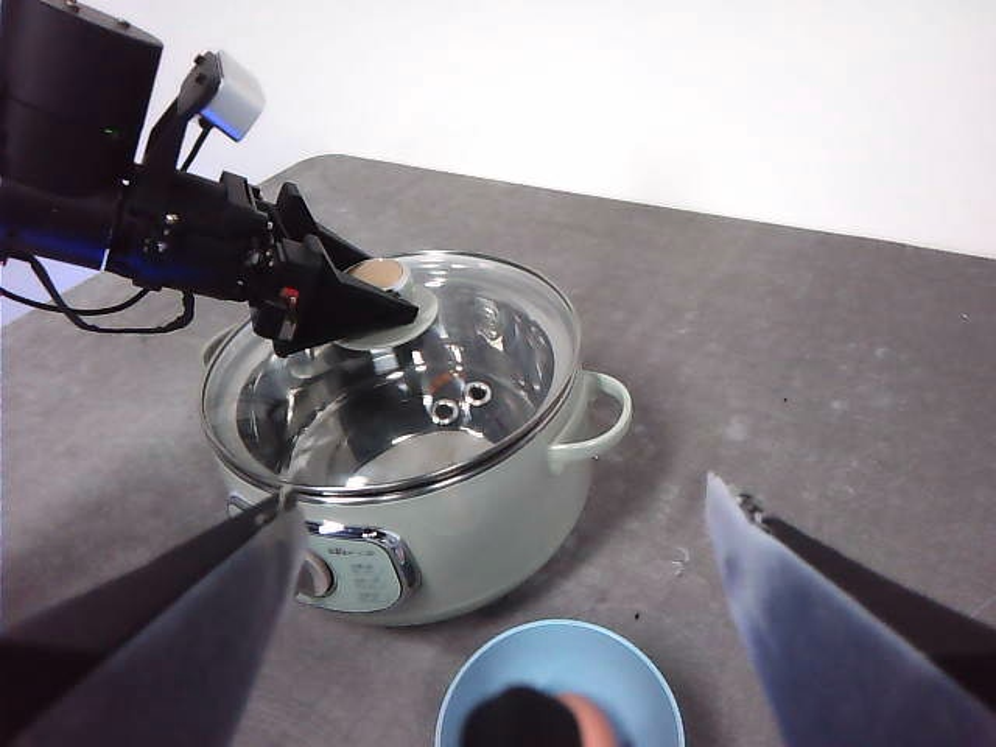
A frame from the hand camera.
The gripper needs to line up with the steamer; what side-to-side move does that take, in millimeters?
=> left by 22mm
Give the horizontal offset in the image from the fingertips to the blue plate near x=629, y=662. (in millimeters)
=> right by 63mm
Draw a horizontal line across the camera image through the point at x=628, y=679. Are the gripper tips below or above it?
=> above
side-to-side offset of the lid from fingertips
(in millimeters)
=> left by 21mm
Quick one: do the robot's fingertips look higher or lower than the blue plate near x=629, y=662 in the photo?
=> higher
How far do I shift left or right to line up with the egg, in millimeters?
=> right by 40mm
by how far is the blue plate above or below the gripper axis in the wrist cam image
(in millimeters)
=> down by 205mm
